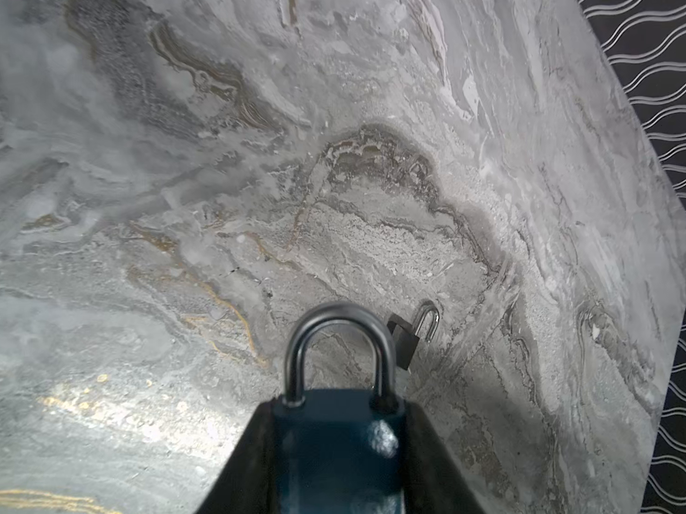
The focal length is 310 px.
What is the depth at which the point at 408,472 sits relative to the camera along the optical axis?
0.08m

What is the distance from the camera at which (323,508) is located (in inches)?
3.22

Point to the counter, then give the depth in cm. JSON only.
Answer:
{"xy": [145, 225], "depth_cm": 17.6}

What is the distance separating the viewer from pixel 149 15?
0.17 meters

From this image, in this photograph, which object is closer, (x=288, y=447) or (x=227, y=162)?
(x=288, y=447)

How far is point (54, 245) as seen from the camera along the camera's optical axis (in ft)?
0.52

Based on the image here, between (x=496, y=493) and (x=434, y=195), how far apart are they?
1.012ft

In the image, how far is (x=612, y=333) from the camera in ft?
1.50

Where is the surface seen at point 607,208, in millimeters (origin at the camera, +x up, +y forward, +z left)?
(64, 435, -370)

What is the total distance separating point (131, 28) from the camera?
0.17 m

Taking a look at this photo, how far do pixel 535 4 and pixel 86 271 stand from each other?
0.47m

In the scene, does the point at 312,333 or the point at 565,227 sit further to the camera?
the point at 565,227

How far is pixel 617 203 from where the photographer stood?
17.62 inches

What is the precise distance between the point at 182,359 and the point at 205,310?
30 millimetres

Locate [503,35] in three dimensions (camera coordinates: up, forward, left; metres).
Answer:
(0.213, 0.312, -0.165)

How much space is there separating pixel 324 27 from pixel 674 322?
2.470 ft

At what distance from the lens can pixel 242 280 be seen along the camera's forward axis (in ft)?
0.67

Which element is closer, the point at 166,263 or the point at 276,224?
the point at 166,263
